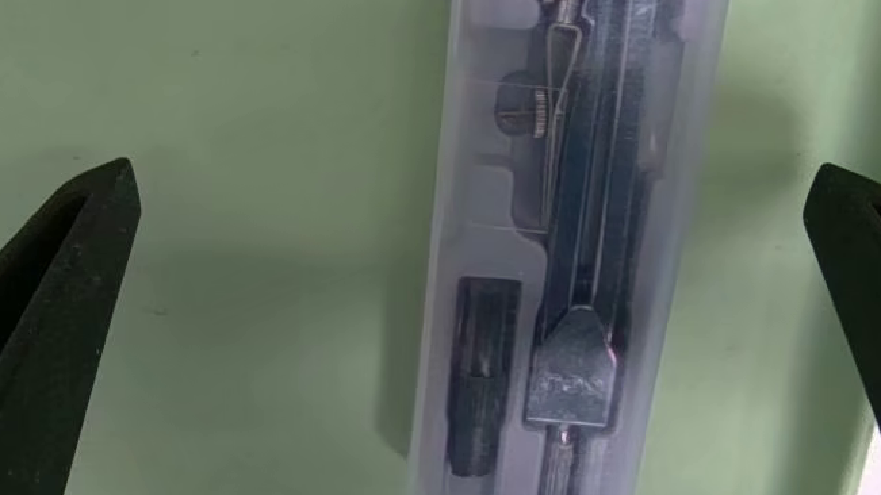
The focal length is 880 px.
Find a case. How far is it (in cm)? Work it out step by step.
Pixel: (562, 211)
Opposite edges: (442, 136), (696, 159)
Apparent span = √((696 - 442)² + (159 - 136)²) = 255 px
True span ≈ 3.8 cm
Distance from the camera = focal length · true span / apparent span = 880 · 3.8 / 255 = 13.1 cm
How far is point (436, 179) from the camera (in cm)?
13.6
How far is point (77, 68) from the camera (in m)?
0.131
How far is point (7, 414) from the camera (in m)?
0.079
